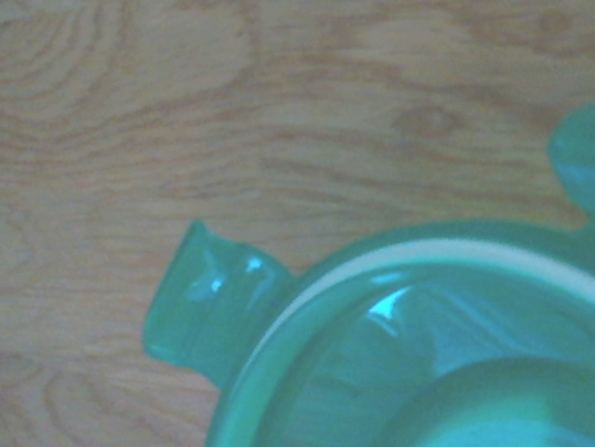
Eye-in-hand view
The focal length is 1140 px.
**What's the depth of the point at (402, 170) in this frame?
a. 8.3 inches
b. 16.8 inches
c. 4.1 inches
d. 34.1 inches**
a

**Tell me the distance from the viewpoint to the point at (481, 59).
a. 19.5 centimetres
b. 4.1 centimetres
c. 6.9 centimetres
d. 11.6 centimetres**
a

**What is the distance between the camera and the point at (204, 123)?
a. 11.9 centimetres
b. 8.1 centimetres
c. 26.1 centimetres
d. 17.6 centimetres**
c

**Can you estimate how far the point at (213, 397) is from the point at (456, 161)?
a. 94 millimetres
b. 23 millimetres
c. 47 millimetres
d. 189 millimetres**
a

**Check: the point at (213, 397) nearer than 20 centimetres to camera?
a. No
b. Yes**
a

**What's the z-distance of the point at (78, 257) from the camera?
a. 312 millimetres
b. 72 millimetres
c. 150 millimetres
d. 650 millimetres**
a

